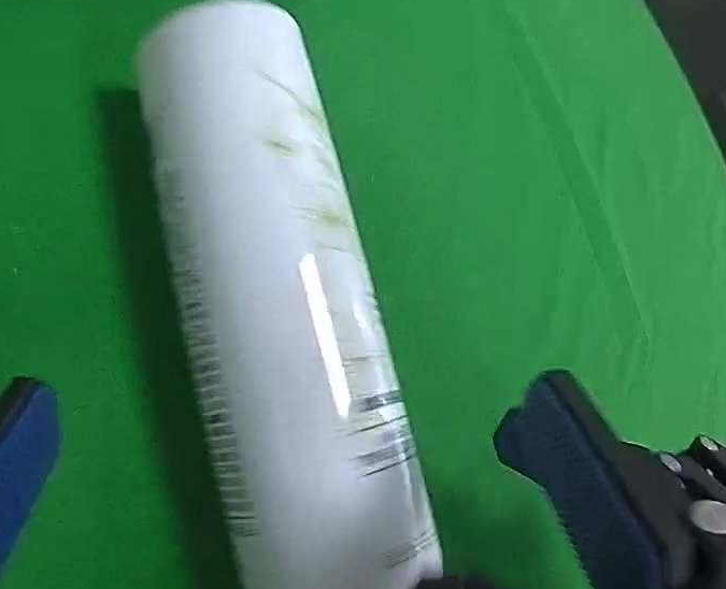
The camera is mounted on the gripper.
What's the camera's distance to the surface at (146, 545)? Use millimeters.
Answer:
134 mm
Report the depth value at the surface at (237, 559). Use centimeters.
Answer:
14.6 cm
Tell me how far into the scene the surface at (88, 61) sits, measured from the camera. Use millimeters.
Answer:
155 mm
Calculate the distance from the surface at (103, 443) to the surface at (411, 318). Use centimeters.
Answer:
10.2 cm
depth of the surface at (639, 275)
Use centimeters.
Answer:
32.2 cm
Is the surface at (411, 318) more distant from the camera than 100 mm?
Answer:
yes
